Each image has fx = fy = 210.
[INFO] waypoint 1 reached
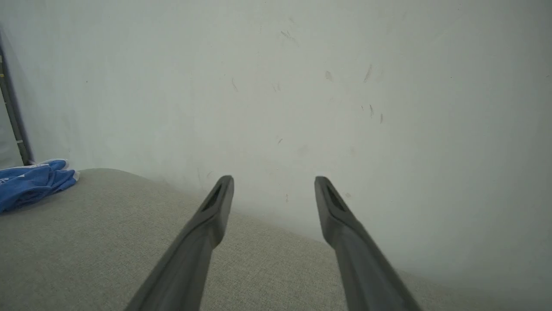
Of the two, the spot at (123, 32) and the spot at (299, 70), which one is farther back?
The spot at (123, 32).

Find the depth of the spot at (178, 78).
Approximately 0.51 metres.

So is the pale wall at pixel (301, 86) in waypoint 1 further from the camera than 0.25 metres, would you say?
Yes.

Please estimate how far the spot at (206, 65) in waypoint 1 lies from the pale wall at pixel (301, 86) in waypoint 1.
Approximately 0.22 metres.

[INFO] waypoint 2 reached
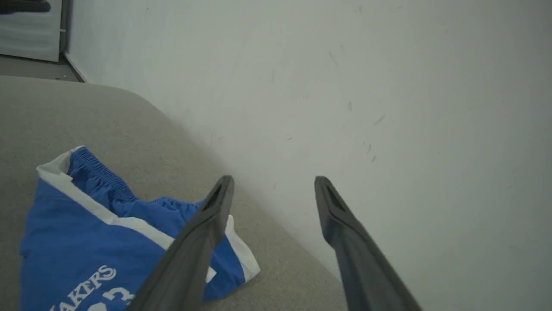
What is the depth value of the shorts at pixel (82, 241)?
Approximately 0.20 metres.

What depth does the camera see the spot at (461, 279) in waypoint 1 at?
Approximately 0.35 metres.

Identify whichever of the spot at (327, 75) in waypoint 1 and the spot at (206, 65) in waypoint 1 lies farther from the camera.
The spot at (206, 65) in waypoint 1.

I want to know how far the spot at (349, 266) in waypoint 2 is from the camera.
Approximately 0.07 metres.

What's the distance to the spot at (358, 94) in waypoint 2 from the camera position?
Approximately 0.40 metres.

